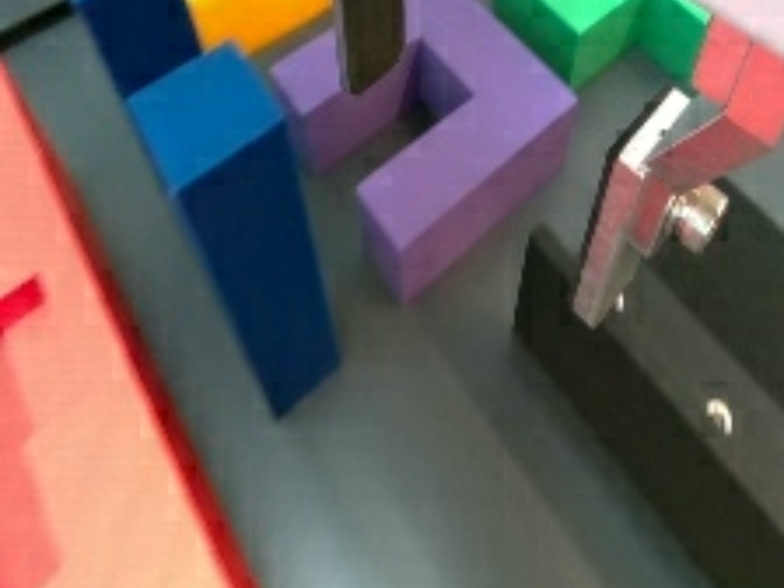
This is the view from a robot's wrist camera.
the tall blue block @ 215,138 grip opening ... 2.9 cm
